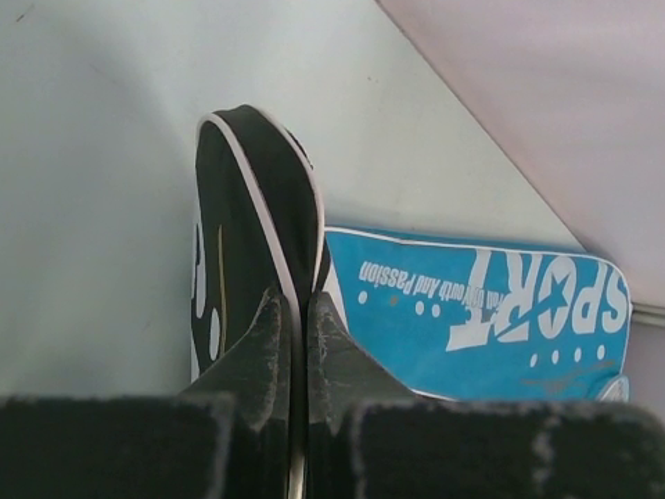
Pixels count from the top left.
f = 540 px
Input: How far is point (571,322) from where the picture was taken?
Output: about 71.8 cm
Input: Range to point (360,18)?
Output: about 41.2 cm
Input: distance from camera to point (279,142)?
Output: about 16.1 cm
Input: In terms of distance from the camera, by what margin does point (309,69) exceed point (240,212)?
Output: about 22.0 cm
Input: From where this photo was taken, how far away is point (545,139)?
Output: about 54.7 cm
Input: Guess how far point (268,365) is from the lens.
Output: about 9.2 cm
